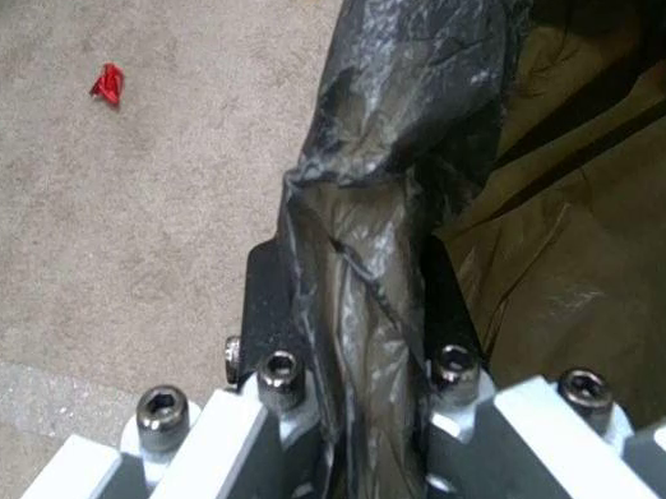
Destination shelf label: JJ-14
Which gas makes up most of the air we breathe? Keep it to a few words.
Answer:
Nitrogen
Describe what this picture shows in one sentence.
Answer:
A gripper with metal bolts is seen up close with crinkled dark plastic between its jaws, above a beige carpet with a small red scrap on it.
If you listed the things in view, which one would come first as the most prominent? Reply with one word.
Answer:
Bag
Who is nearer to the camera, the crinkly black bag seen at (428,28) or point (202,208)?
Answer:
the crinkly black bag seen at (428,28)
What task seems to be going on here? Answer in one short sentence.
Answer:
The gripper seems to be handling a dark plastic bag.
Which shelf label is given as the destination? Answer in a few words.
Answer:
Shelf JJ-14
